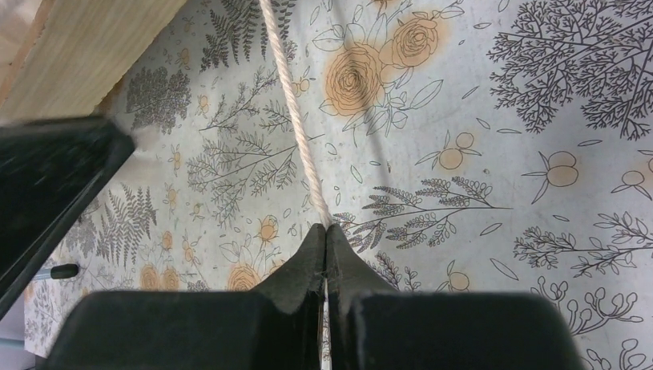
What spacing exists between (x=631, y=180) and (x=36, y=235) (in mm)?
211

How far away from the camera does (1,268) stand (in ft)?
0.346

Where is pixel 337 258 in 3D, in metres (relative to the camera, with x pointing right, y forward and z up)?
(0.003, 0.101, -0.021)

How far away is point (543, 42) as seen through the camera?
0.492 ft

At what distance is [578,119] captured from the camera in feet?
0.463

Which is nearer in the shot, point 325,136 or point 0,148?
point 0,148

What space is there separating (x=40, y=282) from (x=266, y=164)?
0.550m

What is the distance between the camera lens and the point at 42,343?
54.8 centimetres

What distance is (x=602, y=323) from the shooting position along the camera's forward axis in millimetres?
134

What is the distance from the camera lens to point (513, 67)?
0.515 feet

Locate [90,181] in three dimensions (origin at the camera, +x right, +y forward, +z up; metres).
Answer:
(-0.080, 0.116, 0.001)

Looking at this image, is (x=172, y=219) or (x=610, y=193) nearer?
(x=610, y=193)

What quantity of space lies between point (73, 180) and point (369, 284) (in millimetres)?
102

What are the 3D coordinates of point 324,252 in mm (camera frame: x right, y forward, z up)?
(-1, 108, -21)

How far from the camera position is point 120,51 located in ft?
0.690

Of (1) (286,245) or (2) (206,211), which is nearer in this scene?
(1) (286,245)

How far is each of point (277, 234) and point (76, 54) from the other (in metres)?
0.163

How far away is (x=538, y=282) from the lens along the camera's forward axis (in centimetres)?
14.7

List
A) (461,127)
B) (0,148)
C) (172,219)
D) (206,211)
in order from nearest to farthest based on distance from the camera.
(0,148) < (461,127) < (206,211) < (172,219)

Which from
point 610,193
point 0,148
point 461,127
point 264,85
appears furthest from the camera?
point 264,85

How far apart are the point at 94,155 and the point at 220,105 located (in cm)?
18.1

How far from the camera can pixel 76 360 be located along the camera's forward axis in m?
0.030

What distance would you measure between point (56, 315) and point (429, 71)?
2.030ft
